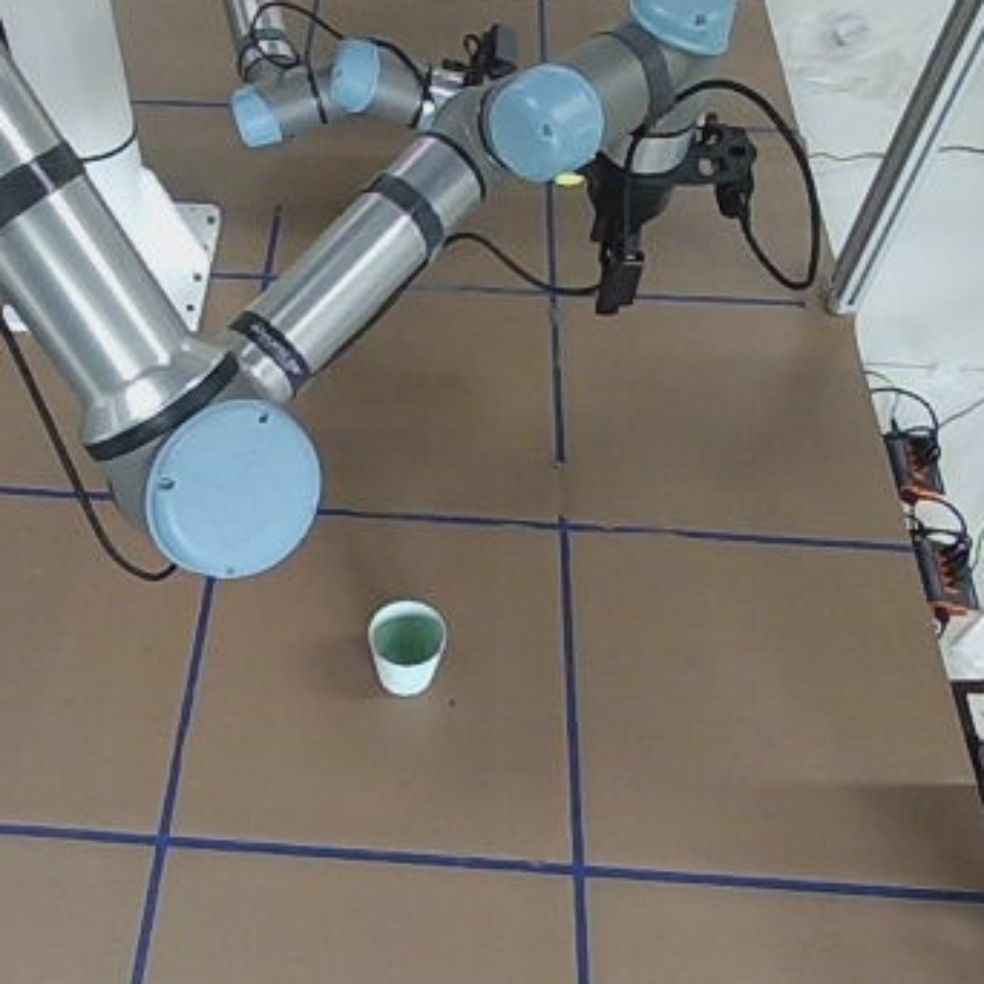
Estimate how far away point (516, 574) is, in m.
1.20
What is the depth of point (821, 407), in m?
1.35
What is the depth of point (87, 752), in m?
1.07
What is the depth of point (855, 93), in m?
1.93
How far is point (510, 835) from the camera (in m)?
1.03
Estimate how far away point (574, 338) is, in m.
1.41
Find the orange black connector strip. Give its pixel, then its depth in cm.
(916, 458), 137.7 cm
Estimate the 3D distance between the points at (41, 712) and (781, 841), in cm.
74.9
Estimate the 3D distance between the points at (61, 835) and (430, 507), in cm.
54.3
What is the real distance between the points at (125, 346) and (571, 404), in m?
0.81
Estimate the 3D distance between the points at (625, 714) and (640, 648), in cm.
8.3
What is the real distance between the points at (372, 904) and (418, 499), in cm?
47.9
